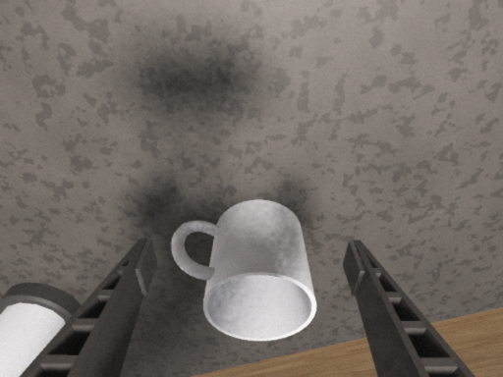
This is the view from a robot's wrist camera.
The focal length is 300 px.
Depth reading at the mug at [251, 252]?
around 21.7 centimetres

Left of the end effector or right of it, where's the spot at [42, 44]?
left

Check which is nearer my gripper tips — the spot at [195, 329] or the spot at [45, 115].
the spot at [45, 115]

